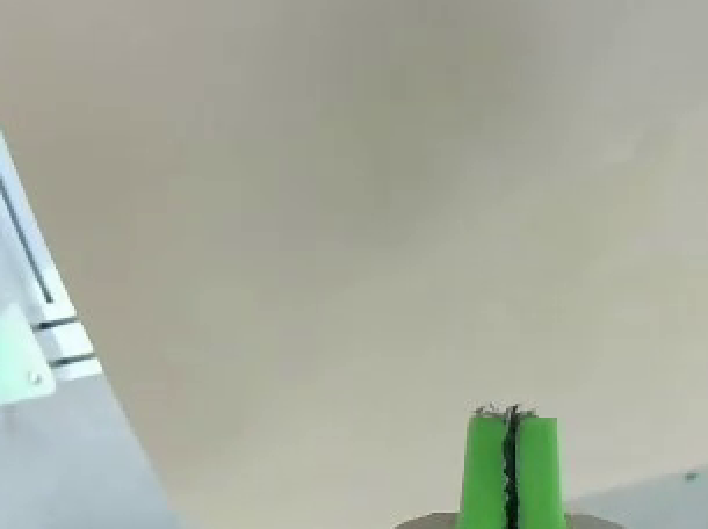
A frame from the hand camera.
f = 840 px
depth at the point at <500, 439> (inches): 5.3
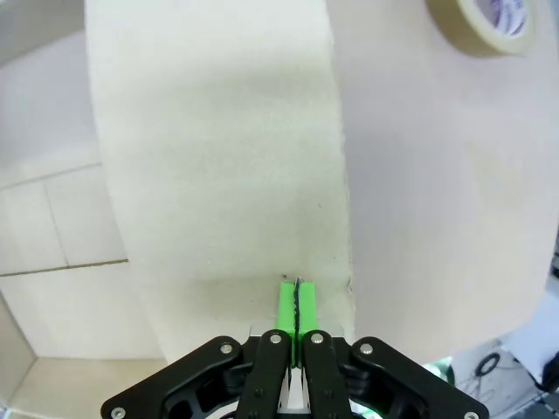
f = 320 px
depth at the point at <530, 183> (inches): 11.6
